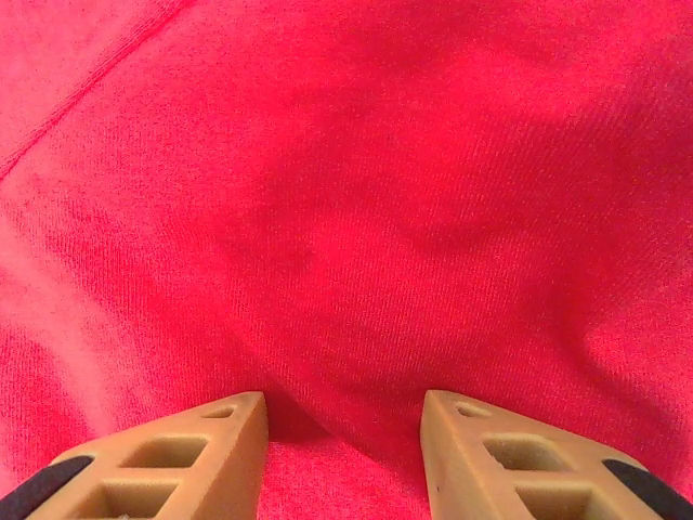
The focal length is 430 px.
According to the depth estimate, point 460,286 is 8 cm from the camera.
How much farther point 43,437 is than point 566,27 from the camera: 3 cm.
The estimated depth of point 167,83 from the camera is 8 cm.
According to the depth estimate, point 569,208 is 8 cm from the camera.
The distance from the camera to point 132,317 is 9 cm.
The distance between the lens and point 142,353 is 9 cm.
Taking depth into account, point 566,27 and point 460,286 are 5 cm apart.
